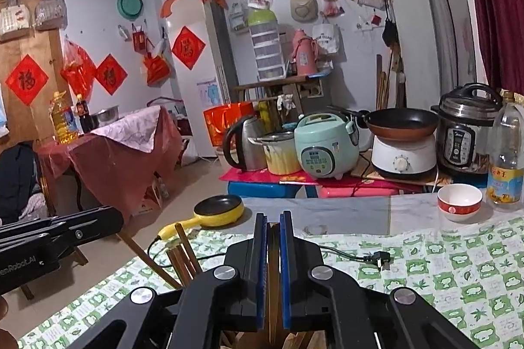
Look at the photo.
[request] How much is the width of the pale green rice cooker at 327,139?
[reply] Roughly 21.2 centimetres.
[request] Which is closer to where the photo was taken from, the red-and-white bowl or the steel pressure cooker at 466,114?
[reply] Closer: the red-and-white bowl
[request] Estimate the camera's range to the pale green rice cooker at 327,139.
[reply] Maybe 83.0 centimetres.
